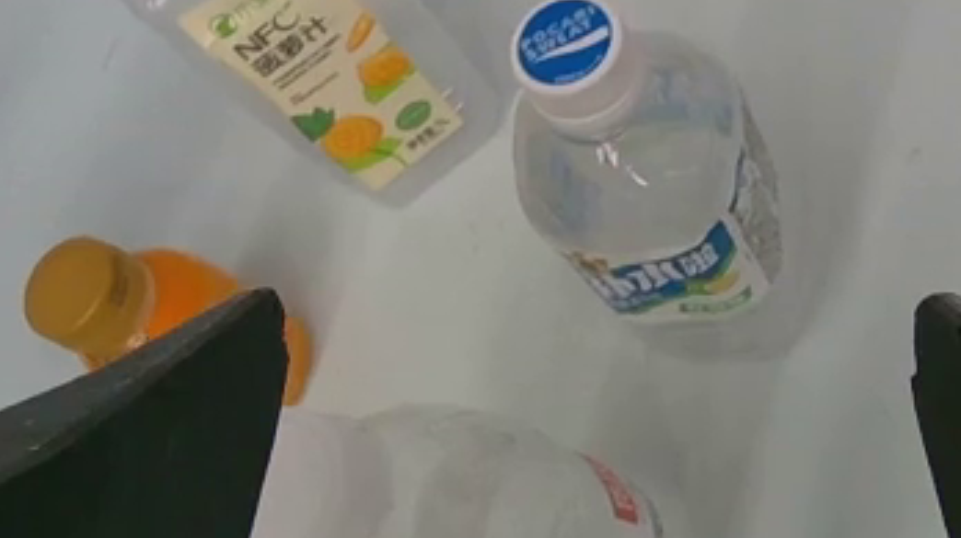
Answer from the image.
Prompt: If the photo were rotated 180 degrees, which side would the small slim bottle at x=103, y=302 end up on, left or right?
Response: right

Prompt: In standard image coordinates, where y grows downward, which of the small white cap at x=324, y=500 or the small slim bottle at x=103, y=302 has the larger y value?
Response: the small white cap

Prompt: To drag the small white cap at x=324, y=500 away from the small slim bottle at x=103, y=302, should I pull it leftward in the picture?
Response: no

